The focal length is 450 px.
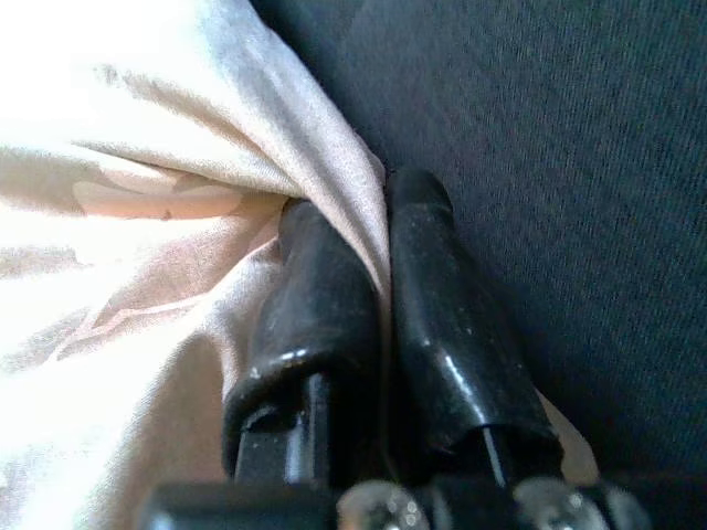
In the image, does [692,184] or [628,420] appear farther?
[628,420]

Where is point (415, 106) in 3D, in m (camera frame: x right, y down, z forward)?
(0.028, -0.066, 0.190)

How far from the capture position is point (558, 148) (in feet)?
0.44

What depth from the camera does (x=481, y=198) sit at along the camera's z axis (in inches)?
6.51

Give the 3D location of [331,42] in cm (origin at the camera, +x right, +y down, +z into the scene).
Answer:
(-1.1, -12.1, 24.4)

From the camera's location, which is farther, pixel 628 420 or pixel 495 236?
pixel 495 236

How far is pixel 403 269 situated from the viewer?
0.06 metres

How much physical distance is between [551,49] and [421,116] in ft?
0.21

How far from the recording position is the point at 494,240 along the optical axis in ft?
0.54

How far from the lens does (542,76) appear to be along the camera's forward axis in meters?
0.14

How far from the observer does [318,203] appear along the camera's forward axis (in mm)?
68

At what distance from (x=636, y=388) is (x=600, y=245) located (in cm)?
4.4

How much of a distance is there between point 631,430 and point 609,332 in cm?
3.1

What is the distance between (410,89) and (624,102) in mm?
94

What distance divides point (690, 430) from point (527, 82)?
0.368ft

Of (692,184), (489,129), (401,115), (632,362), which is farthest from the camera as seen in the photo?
(401,115)

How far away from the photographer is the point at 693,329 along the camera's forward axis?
11.3cm

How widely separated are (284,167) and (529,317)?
11.8 cm

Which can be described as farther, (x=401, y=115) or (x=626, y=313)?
(x=401, y=115)

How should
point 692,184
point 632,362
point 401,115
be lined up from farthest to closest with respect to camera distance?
point 401,115
point 632,362
point 692,184

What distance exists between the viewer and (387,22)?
19.9 cm

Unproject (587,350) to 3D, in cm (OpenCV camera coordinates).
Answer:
(7.6, 2.9, 14.1)

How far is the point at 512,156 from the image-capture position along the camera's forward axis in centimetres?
15.0
